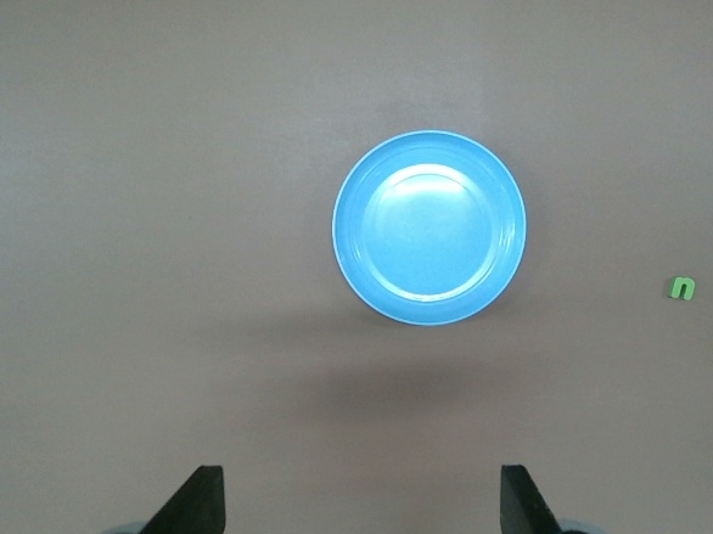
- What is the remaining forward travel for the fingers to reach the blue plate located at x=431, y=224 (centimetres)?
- Still 34.6 centimetres.
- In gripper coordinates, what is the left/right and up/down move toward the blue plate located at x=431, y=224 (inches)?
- It's 2.0 inches to the right and 4.3 inches up.
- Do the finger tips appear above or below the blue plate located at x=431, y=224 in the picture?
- The finger tips appear below the blue plate located at x=431, y=224 in the picture.
